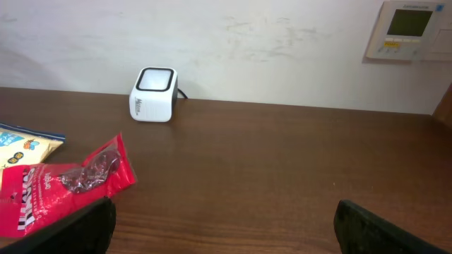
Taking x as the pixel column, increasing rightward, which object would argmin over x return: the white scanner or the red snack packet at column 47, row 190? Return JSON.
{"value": "the red snack packet"}

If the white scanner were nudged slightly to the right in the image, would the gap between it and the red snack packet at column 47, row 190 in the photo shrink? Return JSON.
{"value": "no"}

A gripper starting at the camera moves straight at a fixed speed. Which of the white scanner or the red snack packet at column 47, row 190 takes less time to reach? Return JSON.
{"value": "the red snack packet"}

